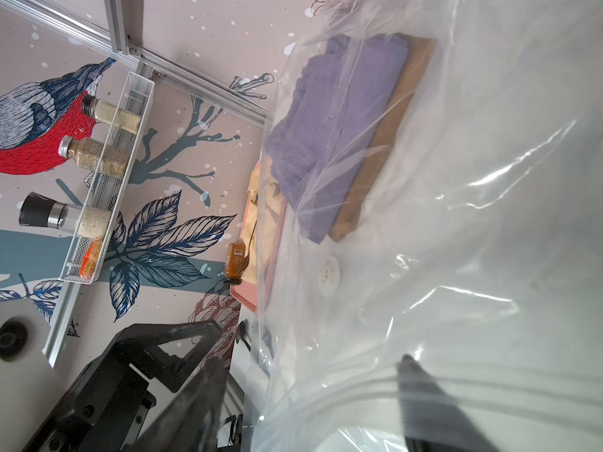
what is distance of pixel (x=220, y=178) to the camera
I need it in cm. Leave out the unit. 77.8
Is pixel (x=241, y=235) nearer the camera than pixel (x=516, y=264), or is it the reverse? pixel (x=516, y=264)
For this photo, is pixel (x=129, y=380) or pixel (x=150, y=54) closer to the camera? pixel (x=129, y=380)
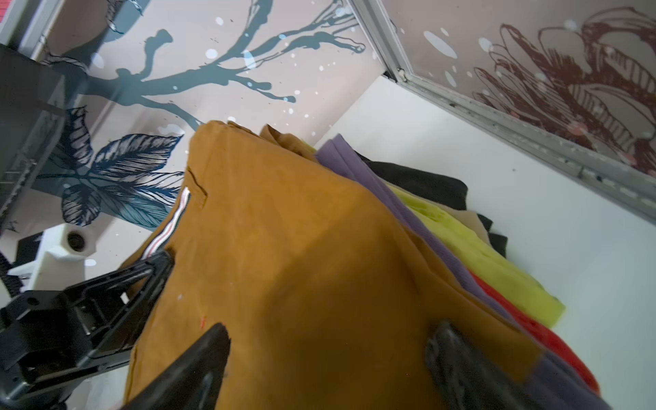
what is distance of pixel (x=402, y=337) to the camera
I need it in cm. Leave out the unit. 9.9
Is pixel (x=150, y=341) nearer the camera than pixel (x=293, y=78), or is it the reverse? pixel (x=150, y=341)
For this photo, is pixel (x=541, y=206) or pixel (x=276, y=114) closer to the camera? pixel (x=541, y=206)
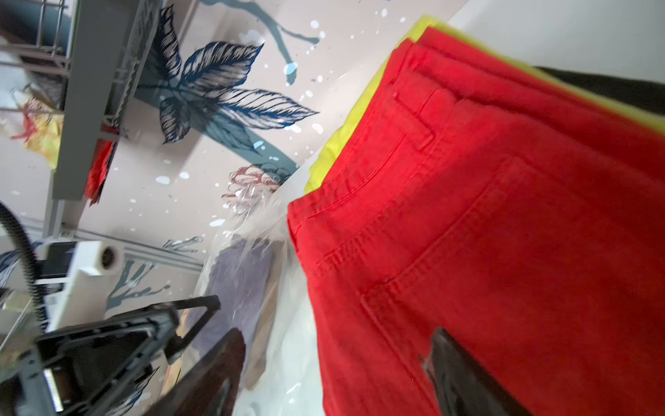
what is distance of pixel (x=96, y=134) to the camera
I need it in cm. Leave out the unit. 34.3
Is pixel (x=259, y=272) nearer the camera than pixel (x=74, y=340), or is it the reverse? pixel (x=74, y=340)
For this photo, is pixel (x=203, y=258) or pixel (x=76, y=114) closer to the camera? pixel (x=76, y=114)
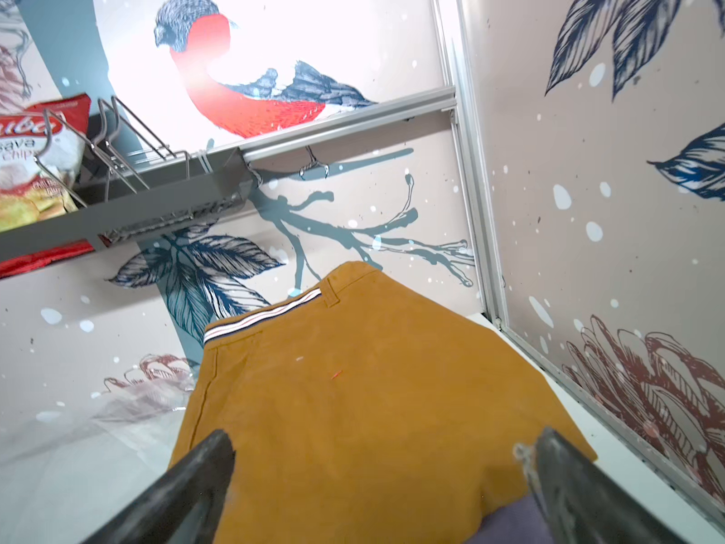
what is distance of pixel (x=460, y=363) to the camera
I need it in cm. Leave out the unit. 20.9
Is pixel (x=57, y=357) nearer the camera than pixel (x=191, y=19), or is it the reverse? pixel (x=191, y=19)
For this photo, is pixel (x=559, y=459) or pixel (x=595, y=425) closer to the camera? pixel (x=559, y=459)
